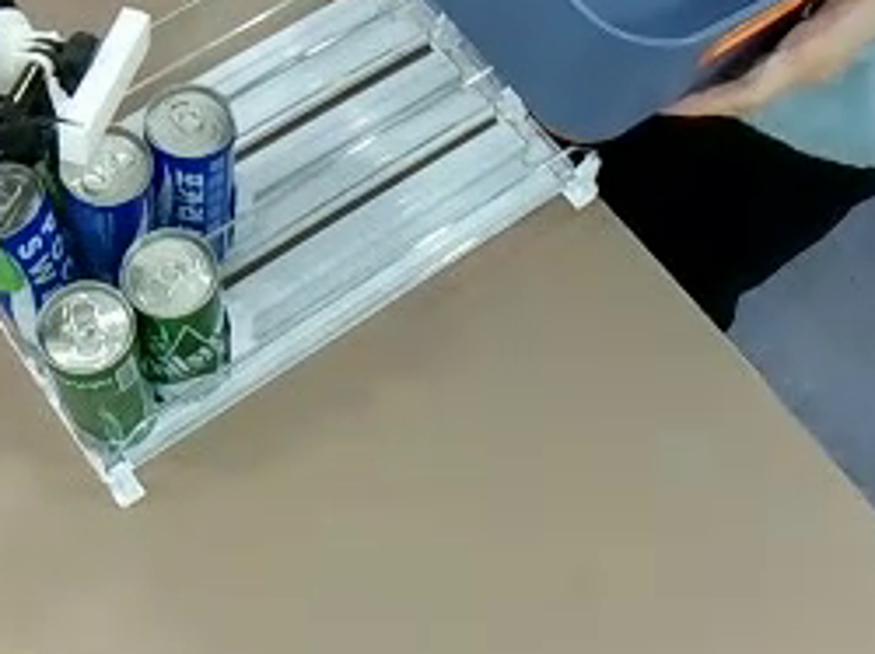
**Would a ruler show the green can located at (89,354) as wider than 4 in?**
no

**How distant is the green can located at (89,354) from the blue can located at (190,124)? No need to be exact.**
~6 in

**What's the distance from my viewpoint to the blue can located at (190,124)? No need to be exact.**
~27 in

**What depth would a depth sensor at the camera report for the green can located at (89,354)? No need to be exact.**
~25 in

